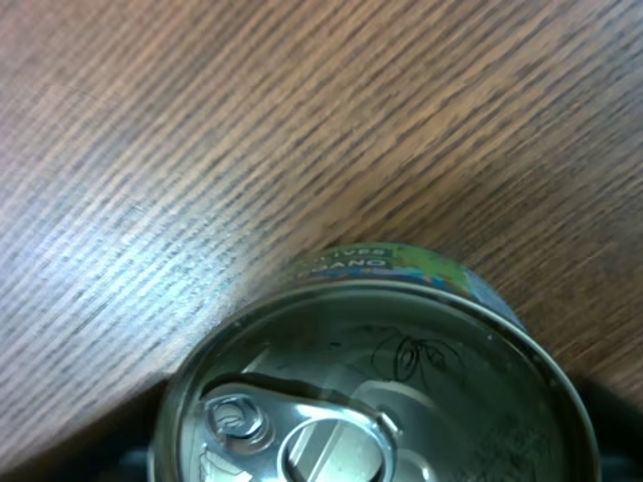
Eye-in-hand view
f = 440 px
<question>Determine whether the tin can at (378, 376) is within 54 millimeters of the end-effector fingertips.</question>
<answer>yes</answer>
